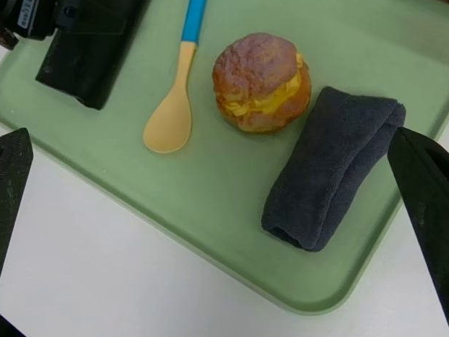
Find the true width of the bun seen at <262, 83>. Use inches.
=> 3 in.
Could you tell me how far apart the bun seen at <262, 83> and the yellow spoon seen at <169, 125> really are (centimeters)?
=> 10 cm.
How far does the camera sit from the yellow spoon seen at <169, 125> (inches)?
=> 16 in.
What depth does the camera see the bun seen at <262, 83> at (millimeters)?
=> 345 mm.
